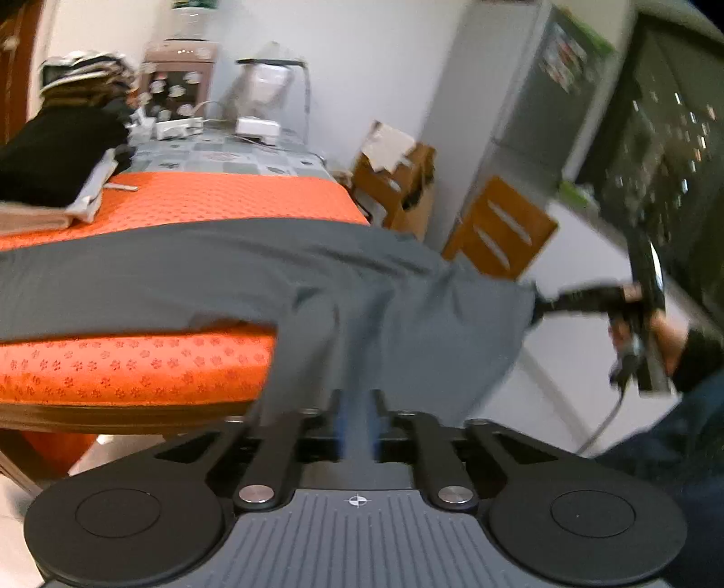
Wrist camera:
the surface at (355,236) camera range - 57.6 cm
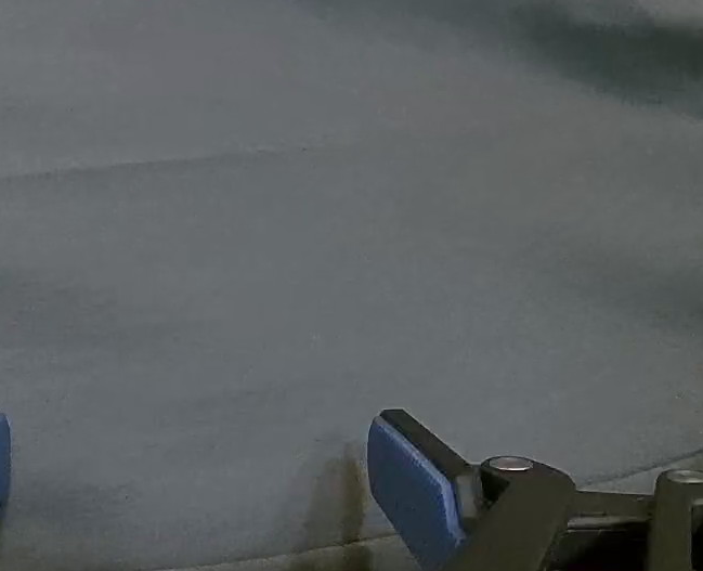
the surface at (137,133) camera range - 21.2 cm
